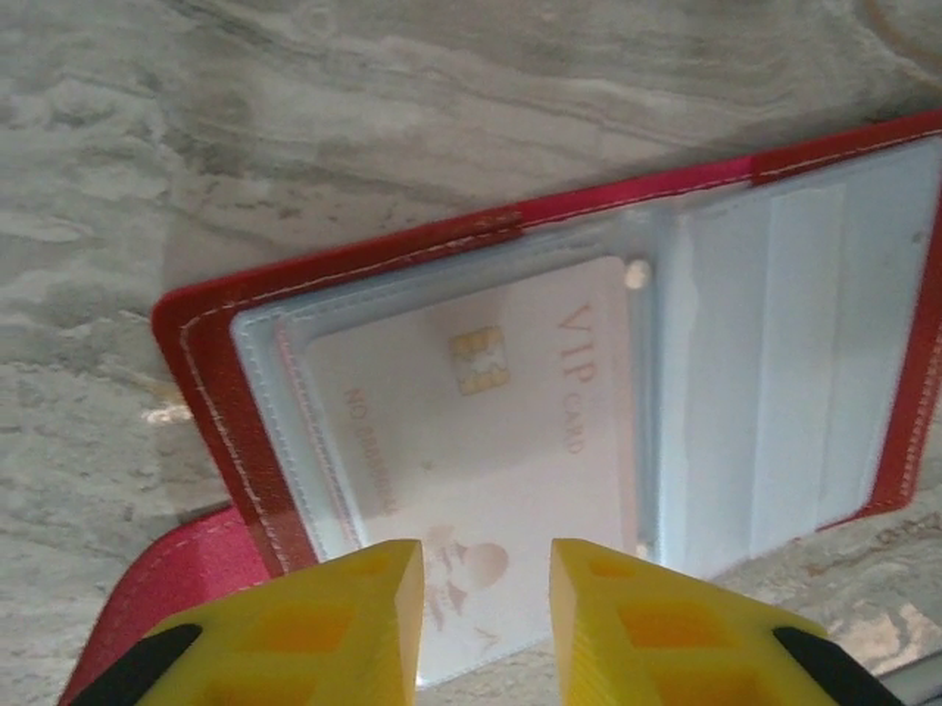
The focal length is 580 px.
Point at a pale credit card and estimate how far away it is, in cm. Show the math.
Location: (473, 415)
Edges: (348, 517), (630, 438)
Span in the image = sqrt((630 - 348)^2 + (517 - 438)^2) = 293 px
Real span: about 5.6 cm
Distance from the camera = focal length * real span / span in the image = 580 * 5.6 / 293 = 11.1 cm
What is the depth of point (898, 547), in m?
0.189
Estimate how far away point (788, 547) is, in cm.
16.8
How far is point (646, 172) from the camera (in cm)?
10.0
